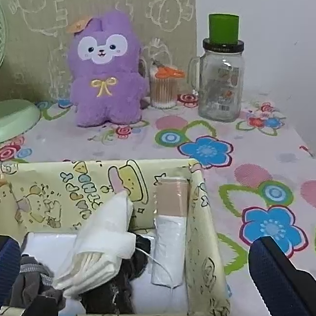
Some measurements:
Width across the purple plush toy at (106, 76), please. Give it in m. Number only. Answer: 0.129
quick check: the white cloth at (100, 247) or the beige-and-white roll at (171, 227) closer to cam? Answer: white cloth
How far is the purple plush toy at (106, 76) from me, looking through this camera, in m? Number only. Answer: 0.499
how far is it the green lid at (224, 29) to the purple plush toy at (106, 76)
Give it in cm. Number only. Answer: 21.2
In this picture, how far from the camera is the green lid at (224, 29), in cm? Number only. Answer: 43.7
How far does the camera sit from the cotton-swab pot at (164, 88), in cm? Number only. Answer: 55.1
